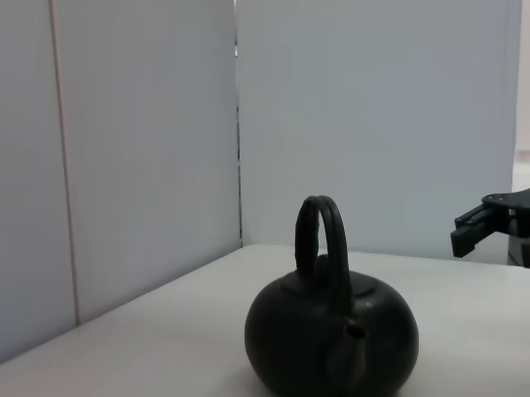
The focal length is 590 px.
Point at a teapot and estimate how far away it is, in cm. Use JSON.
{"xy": [331, 332], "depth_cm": 40.8}
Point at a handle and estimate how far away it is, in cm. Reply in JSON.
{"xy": [308, 224], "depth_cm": 47.9}
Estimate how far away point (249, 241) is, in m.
0.989
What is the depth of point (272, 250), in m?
0.943
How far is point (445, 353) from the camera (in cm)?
53.7
